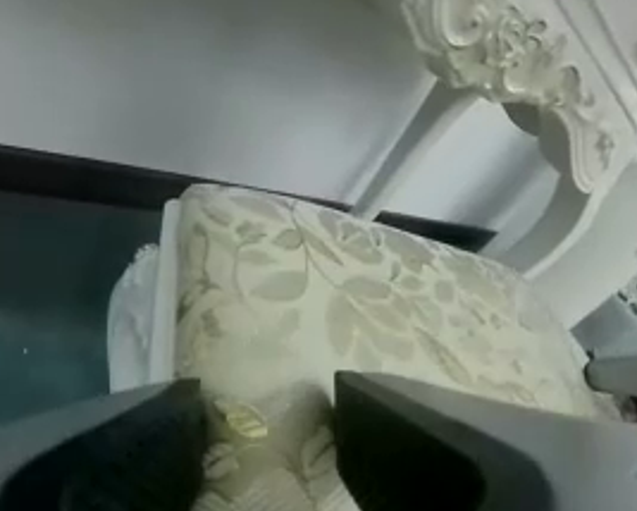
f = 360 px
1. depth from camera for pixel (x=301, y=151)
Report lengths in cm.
approx. 76.4 cm
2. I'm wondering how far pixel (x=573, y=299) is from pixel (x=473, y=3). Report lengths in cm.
approx. 111.0 cm
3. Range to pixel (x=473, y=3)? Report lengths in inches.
approx. 6.7 in
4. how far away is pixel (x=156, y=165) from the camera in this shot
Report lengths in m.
approx. 0.635 m
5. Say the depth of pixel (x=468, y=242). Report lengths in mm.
approx. 1412 mm
